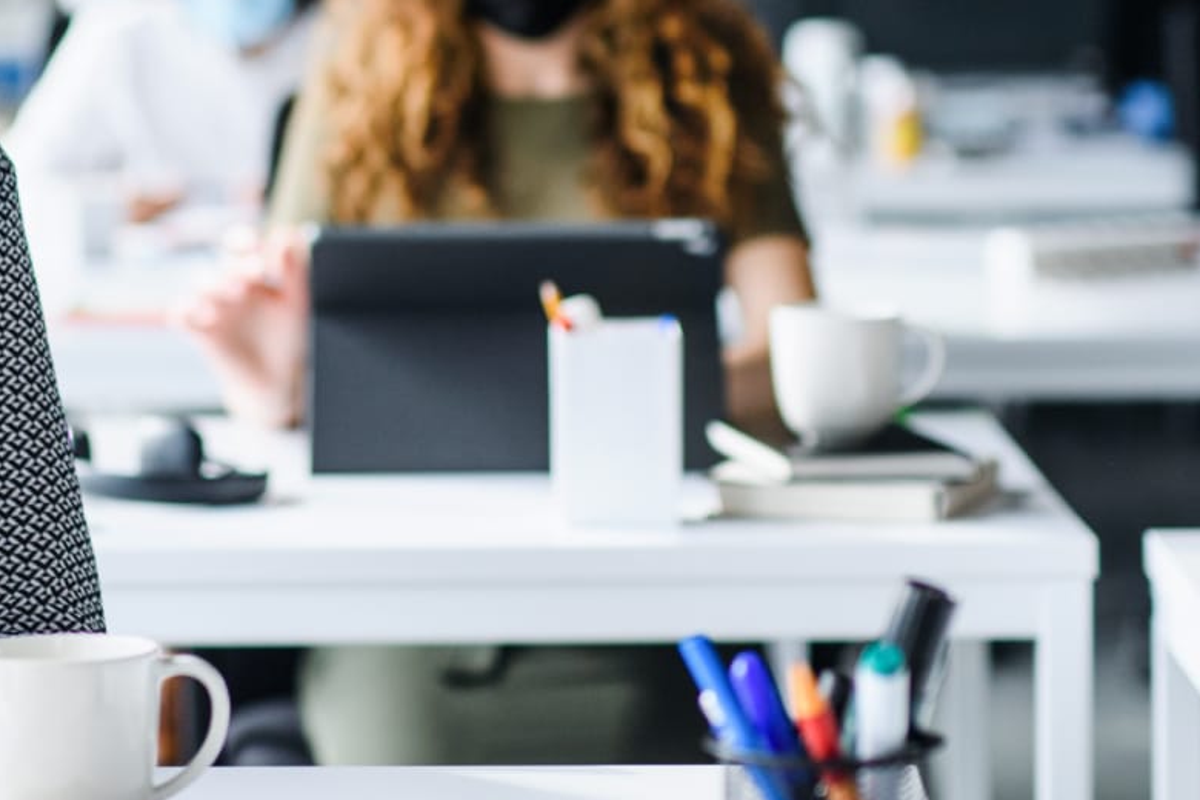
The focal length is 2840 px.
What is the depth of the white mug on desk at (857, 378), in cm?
207.6
